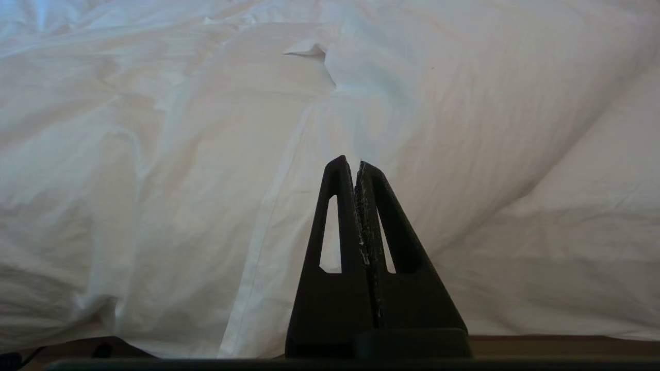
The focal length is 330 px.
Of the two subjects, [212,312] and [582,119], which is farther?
[582,119]

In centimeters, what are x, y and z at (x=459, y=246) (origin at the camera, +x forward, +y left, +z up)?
(35.6, -13.6, -6.1)

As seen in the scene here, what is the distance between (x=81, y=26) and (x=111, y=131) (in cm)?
43.0

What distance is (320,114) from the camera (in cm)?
32.8

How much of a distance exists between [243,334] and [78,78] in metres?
0.351

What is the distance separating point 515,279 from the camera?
0.384 metres

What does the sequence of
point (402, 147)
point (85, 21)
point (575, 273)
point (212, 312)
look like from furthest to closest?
point (85, 21) > point (575, 273) > point (212, 312) > point (402, 147)

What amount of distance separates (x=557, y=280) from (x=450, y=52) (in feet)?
0.934

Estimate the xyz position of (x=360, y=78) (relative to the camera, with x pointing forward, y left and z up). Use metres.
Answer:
(0.361, -0.031, 0.120)

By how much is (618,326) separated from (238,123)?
53.7cm

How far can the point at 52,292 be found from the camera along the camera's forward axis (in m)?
0.330

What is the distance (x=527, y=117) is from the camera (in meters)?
0.301

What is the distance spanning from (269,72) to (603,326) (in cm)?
53.9

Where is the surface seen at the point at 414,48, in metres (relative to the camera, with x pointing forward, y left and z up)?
(0.331, -0.083, 0.139)

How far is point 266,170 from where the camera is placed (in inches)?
11.73

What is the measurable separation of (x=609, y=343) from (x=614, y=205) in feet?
0.902

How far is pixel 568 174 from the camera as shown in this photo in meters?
0.343

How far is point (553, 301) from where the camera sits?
407 mm

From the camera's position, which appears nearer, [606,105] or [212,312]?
[212,312]

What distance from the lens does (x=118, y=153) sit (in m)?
0.312

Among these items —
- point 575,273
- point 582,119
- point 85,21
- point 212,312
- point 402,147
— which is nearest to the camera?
point 402,147

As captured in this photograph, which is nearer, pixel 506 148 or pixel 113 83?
pixel 506 148

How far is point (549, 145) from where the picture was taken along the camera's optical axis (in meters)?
0.308
